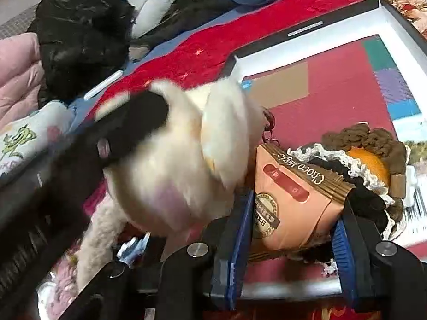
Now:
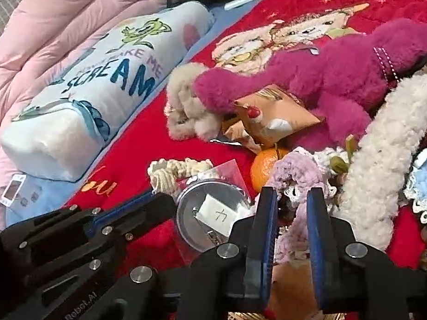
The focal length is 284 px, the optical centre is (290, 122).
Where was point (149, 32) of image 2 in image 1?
[19, 141]
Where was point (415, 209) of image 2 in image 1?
hidden
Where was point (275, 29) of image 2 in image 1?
hidden
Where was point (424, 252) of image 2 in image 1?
hidden
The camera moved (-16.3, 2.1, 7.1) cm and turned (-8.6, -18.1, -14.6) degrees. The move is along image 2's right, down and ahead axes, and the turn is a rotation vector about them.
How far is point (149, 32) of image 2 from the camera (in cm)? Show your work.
In image 1: (19, 141)
Lens distortion: too large to triangulate
Estimated depth ≈ 58.8 cm
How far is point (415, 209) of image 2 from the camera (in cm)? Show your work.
In image 1: hidden, so can't triangulate
Estimated depth ≈ 13.8 cm
